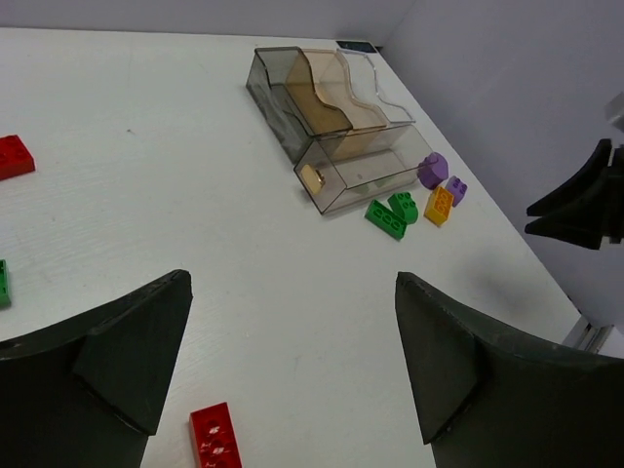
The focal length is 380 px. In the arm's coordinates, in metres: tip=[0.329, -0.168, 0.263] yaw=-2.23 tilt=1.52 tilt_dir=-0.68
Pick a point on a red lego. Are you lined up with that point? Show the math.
Red lego: pixel (213, 436)
Spot straight below the gripper: (174, 407)
Gap right in the picture ≈ 0.033 m
Gap up in the picture ≈ -0.023 m
Picture right, in the arm's axes = (cos(yaw), sin(yaw)) = (cos(-2.23), sin(-2.23)) = (-0.612, -0.790)
Picture up, in the arm's axes = (-sin(yaw), cos(yaw)) = (0.790, -0.612)
Move = gap right × picture right + gap up × picture up = 0.033 × (-0.612, -0.790) + (-0.023) × (0.790, -0.612) = (-0.038, -0.012) m
Goal = tip + move = (0.329, -0.168) + (-0.038, -0.012) = (0.291, -0.180) m
Length of the move = √((-0.038)² + (-0.012)²) = 0.040 m
Lined up (within 0.02 m)? 0.040 ≥ 0.02, so no
